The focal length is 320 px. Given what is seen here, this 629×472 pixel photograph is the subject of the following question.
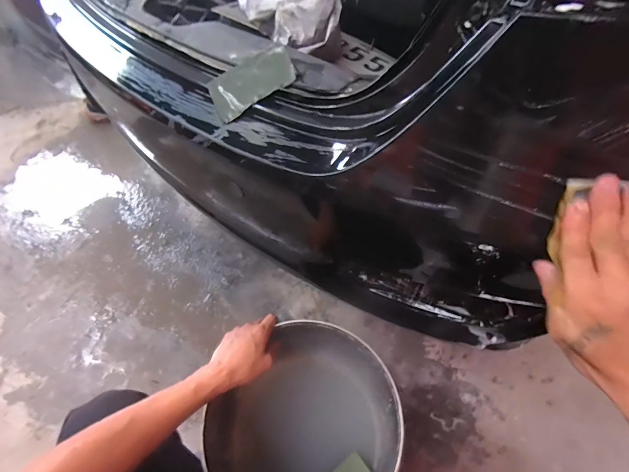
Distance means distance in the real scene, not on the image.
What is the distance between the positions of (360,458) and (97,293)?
909mm

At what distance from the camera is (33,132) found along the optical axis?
1557 mm

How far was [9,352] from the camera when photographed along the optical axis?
2.954ft

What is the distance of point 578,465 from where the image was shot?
0.701 meters

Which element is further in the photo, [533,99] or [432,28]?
[432,28]

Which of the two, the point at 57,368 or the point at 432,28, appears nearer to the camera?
the point at 432,28

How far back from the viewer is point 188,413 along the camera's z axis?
0.425 metres

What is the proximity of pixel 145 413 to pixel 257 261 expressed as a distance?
2.305 ft

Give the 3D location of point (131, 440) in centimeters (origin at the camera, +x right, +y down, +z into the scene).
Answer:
(-21.0, 23.5, 36.5)

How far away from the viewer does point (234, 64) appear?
0.447 meters

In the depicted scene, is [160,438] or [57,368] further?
[57,368]

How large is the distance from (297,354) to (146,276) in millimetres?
637

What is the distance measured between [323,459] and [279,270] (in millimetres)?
568

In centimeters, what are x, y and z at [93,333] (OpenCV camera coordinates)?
(-64.4, 28.4, 92.7)

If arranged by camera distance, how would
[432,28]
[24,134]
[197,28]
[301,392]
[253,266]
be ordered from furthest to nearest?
[24,134], [253,266], [301,392], [197,28], [432,28]

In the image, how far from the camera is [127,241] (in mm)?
1125

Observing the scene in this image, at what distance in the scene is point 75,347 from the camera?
90.8 centimetres

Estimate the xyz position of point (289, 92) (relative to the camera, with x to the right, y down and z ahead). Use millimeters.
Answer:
(-33, -186, 414)

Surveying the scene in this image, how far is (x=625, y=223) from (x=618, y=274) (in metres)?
0.043

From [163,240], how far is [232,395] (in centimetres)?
70.9

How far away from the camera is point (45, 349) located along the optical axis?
0.918 m

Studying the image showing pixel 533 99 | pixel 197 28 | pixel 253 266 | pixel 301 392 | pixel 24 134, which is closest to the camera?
pixel 533 99

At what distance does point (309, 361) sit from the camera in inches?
26.56
